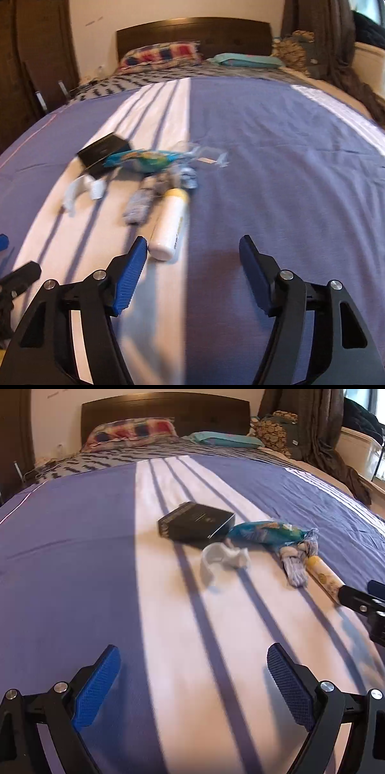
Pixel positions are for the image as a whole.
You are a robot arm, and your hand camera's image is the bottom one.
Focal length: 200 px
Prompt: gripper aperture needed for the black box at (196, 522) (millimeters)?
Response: 79 mm

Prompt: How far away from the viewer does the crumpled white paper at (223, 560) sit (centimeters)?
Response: 19.7 cm

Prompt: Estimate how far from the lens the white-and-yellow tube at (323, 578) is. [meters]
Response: 0.172 m

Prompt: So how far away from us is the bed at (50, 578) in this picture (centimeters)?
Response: 17.7 cm

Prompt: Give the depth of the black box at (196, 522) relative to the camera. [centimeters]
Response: 21.6 cm

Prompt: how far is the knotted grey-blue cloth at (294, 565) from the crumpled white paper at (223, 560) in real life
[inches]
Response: 3.0 in

